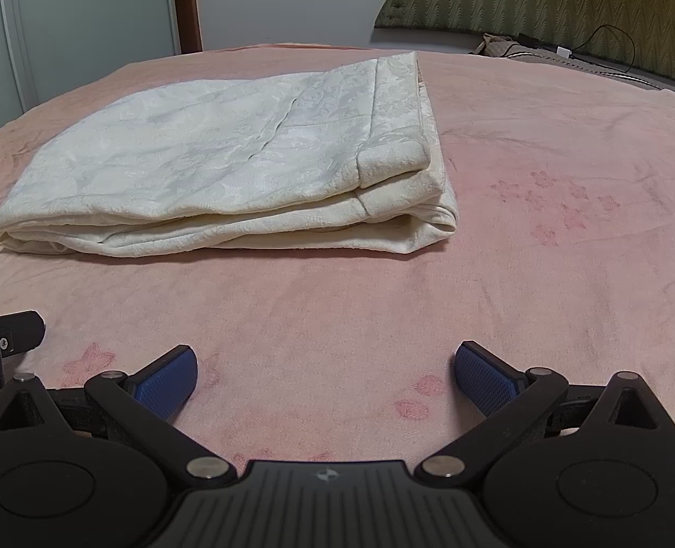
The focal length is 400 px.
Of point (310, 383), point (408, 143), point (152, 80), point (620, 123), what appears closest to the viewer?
point (310, 383)

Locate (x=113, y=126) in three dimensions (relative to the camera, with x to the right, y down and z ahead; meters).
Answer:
(-0.173, -0.113, 0.263)

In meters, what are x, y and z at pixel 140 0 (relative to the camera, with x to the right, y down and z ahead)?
(-0.698, -0.970, 1.069)

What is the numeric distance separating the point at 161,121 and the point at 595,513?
326mm

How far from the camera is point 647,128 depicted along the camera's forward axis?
0.36m

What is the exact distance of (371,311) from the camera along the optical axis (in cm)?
17.2

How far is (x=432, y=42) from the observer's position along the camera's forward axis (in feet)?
4.07

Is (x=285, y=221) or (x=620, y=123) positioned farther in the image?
(x=620, y=123)

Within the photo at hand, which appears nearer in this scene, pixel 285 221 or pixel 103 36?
pixel 285 221

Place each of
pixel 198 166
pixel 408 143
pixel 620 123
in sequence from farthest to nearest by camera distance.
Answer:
1. pixel 620 123
2. pixel 198 166
3. pixel 408 143

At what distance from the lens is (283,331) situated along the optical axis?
16.4 cm

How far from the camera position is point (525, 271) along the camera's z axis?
187 millimetres

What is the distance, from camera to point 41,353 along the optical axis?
0.15m

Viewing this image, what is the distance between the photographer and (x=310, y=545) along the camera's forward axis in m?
0.04

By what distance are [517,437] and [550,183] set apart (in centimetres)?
24.0

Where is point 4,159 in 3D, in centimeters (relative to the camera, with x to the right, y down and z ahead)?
(-38.3, -12.8, 33.2)

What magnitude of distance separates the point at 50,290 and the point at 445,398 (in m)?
0.20

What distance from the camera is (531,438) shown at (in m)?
0.07

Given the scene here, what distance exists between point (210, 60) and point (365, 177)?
0.56 meters

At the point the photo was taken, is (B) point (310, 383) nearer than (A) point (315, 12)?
Yes

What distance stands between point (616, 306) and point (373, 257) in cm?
12.7

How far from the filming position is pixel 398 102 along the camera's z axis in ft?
0.82

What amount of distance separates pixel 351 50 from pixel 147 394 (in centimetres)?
64.8
